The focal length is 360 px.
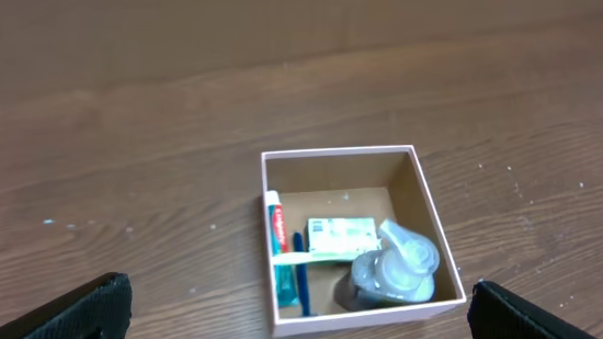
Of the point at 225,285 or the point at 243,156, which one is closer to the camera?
the point at 225,285

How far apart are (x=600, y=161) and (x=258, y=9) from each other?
60.9 centimetres

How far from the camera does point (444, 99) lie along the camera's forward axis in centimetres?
63.3

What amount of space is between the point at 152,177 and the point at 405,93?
1.440 ft

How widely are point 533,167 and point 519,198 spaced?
0.072m

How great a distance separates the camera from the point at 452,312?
43.7 centimetres

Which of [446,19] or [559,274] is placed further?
[446,19]

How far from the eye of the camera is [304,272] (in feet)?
1.448

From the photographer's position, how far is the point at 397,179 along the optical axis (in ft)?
1.567

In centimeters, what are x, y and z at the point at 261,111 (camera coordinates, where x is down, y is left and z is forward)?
(-9.5, 6.6, 58.1)

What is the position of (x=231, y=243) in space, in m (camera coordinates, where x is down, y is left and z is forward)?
(0.095, 0.090, 0.459)

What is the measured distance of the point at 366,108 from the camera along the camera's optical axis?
23.83 inches

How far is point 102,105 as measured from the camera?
0.559 m

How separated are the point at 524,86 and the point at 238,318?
2.125ft

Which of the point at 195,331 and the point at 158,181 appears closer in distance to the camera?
the point at 195,331

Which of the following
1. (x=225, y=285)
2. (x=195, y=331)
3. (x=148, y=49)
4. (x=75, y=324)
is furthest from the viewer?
(x=148, y=49)

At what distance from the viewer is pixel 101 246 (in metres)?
0.440

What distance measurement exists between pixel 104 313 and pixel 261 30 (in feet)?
1.850

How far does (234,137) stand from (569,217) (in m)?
0.514

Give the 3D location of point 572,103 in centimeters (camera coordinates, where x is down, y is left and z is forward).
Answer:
(-12.2, -50.2, 65.7)

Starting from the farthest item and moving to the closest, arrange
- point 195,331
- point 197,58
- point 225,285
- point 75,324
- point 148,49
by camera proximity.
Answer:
point 197,58 > point 148,49 > point 225,285 > point 195,331 > point 75,324

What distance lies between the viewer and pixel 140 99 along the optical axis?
0.573 metres

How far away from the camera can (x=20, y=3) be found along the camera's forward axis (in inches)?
17.33
